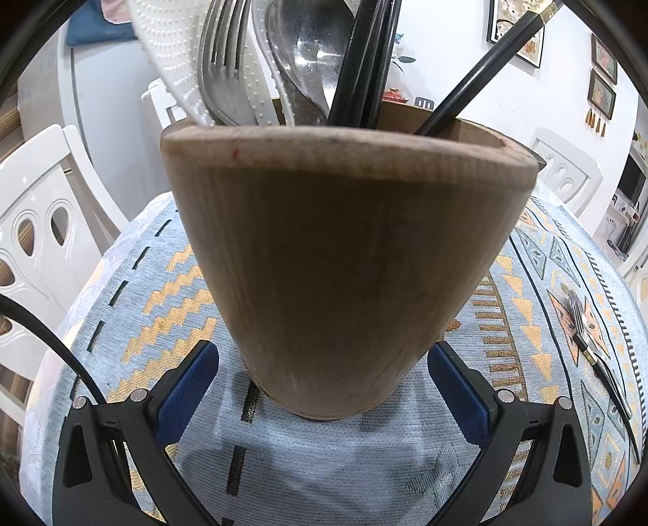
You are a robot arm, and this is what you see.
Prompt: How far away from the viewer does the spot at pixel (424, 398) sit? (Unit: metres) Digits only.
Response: 0.124

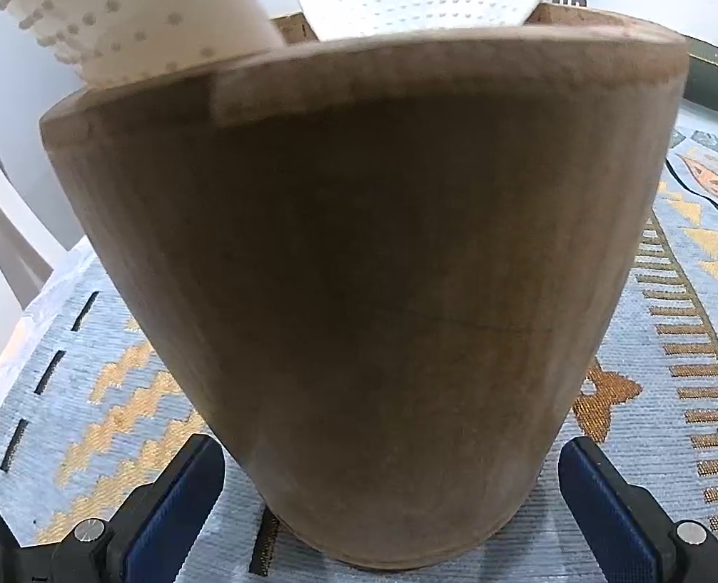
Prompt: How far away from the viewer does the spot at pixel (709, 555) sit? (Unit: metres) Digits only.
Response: 0.052

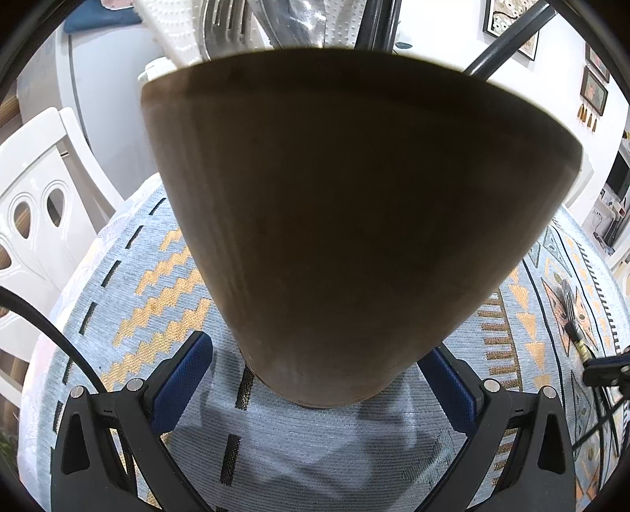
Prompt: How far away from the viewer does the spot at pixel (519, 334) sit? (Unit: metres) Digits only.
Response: 0.126

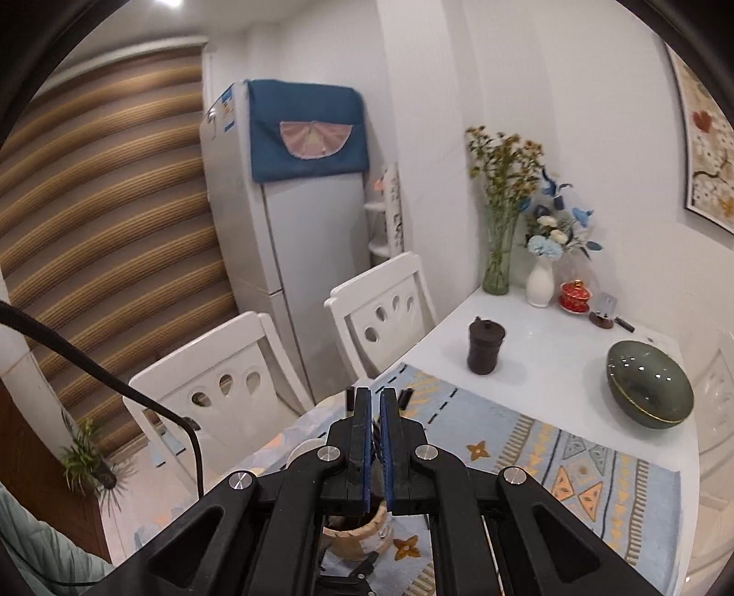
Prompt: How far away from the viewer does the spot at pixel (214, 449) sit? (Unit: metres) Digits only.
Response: 0.481

